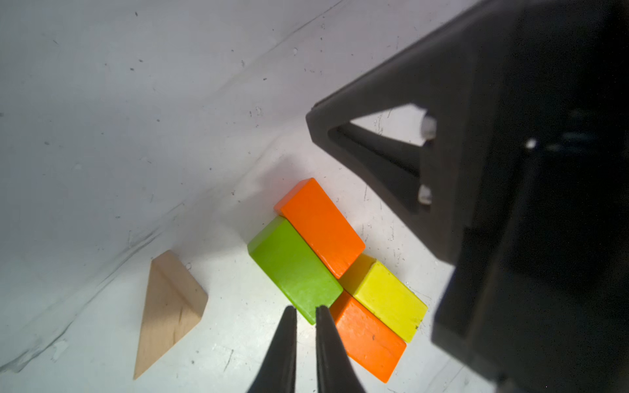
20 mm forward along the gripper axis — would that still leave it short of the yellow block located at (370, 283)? yes
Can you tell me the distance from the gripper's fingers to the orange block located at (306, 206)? 63 mm
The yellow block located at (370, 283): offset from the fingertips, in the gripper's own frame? right: 43 mm, down: 33 mm, forward: 49 mm
